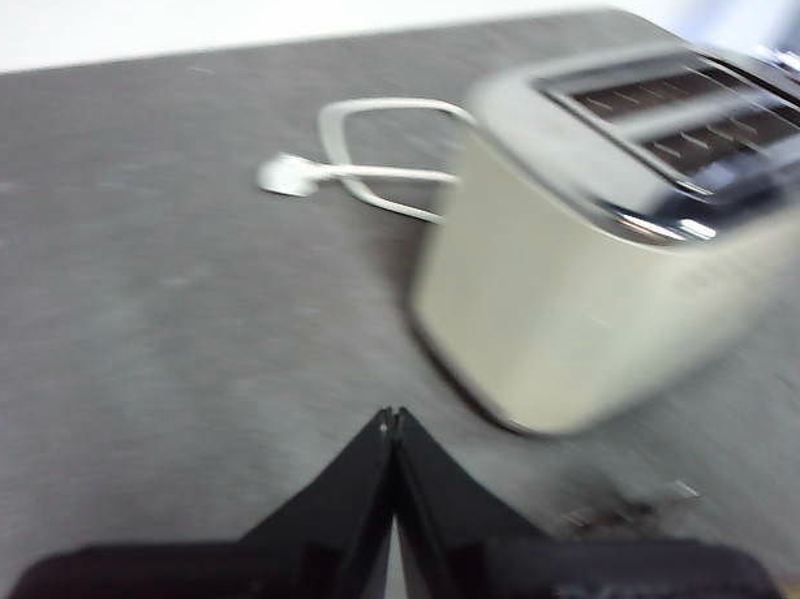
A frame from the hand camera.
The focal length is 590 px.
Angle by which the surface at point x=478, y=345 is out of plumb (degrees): 0
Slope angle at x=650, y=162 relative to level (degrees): 2
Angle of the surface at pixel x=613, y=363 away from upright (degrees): 1
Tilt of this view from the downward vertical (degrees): 46
